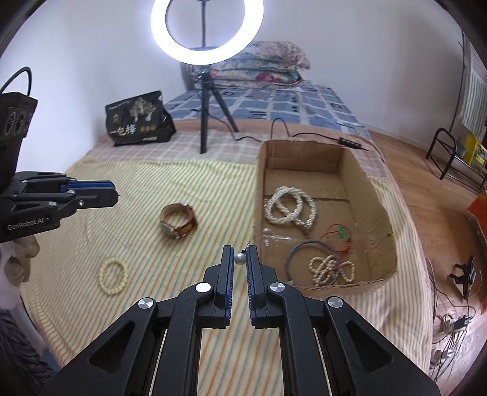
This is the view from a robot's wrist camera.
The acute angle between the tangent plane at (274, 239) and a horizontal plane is 1 degree.
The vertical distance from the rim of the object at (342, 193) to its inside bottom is 0.055 m.
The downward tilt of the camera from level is 45 degrees.
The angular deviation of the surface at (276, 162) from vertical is 16 degrees.
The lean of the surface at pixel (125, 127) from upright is 22 degrees.
